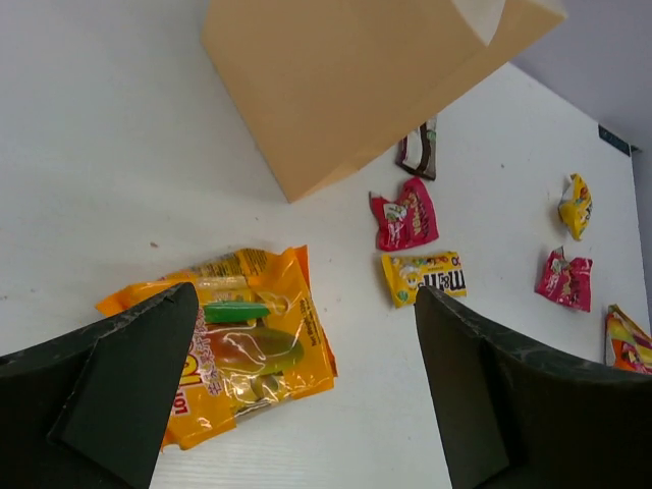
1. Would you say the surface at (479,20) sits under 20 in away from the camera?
Yes.
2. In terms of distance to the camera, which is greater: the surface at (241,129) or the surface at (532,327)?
The surface at (532,327).
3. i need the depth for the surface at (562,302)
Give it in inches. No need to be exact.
24 in.
